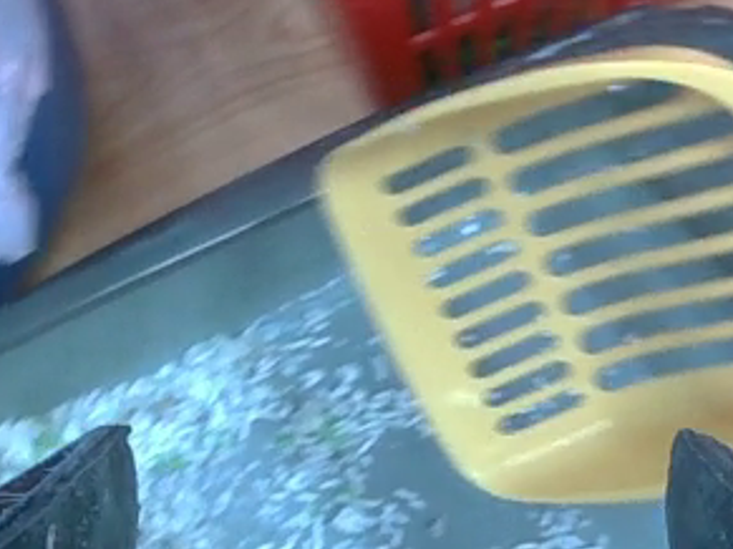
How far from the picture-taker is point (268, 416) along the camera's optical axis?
1.240 ft

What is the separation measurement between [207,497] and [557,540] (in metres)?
0.12

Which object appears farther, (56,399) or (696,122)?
(56,399)

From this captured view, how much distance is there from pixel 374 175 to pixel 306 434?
166 millimetres

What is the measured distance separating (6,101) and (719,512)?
0.602ft

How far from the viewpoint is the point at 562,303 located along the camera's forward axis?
9.15 inches

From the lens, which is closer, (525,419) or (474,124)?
(474,124)

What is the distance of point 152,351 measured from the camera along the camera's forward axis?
1.242ft

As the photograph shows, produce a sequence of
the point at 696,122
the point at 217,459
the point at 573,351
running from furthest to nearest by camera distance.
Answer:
the point at 217,459 > the point at 573,351 > the point at 696,122

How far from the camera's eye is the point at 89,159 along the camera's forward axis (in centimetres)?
42.5

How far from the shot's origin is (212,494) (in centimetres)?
37.1

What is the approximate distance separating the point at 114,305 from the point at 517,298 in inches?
5.30

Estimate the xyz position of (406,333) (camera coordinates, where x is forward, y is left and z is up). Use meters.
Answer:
(0.241, -0.009, -0.013)

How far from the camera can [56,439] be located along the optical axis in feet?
1.23

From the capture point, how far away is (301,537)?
0.36 metres

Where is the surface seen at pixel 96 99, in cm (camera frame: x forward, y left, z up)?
(43.3, 10.5, 6.8)

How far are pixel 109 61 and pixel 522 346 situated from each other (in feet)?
0.86

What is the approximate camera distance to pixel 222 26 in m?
0.44

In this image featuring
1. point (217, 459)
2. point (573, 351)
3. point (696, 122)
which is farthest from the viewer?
point (217, 459)

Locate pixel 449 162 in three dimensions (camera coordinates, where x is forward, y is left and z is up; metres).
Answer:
(0.227, -0.017, 0.023)

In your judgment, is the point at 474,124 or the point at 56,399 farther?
the point at 56,399

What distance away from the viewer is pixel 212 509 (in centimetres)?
36.9

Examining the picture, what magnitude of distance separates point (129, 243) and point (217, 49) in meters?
0.14
